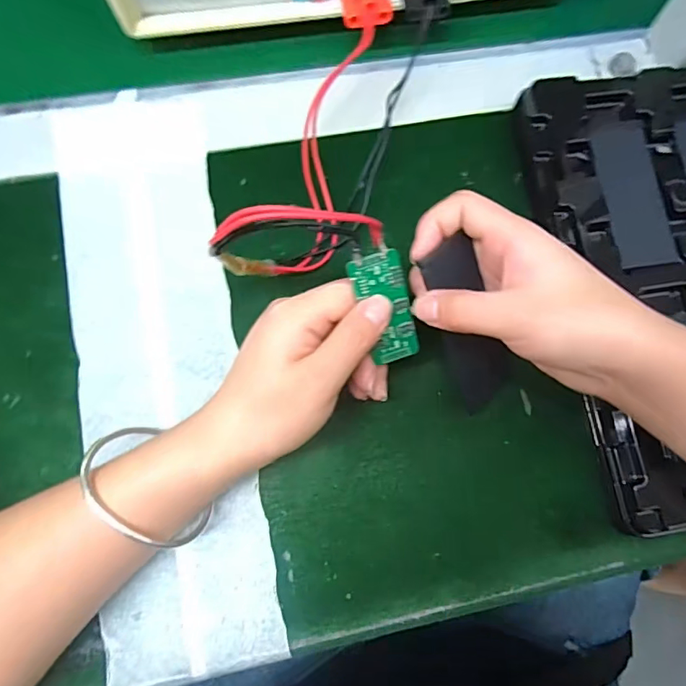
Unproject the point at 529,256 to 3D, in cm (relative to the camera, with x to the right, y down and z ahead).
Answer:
(8.4, -3.8, 22.1)

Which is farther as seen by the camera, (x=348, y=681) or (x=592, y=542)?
(x=348, y=681)

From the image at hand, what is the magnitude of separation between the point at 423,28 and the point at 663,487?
30.8 cm

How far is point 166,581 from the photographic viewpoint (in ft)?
0.871

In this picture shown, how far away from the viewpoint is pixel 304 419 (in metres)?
0.226

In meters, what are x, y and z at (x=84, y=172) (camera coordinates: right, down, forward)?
(-0.157, -0.103, 0.322)

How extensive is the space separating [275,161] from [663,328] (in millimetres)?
243

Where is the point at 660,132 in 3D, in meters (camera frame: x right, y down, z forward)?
(0.202, -0.133, 0.312)

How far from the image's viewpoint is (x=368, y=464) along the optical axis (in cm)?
28.2

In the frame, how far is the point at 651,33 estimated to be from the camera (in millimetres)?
345

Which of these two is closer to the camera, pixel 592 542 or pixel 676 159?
pixel 592 542

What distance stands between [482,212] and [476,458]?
0.458ft

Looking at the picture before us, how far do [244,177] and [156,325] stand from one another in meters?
0.109

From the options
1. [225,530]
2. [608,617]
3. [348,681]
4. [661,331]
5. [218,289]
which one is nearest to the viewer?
[661,331]

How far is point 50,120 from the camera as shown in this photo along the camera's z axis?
13.10 inches

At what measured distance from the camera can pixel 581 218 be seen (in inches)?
11.55

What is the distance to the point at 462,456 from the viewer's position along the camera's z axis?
0.286 m

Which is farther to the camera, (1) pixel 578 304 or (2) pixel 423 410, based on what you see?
(2) pixel 423 410

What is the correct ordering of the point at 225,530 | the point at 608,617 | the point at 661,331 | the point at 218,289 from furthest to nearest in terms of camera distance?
the point at 608,617
the point at 218,289
the point at 225,530
the point at 661,331

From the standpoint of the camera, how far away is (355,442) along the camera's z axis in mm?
284

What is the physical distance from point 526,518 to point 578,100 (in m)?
0.259

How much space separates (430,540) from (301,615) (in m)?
0.081

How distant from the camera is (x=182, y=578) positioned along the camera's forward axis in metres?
0.266
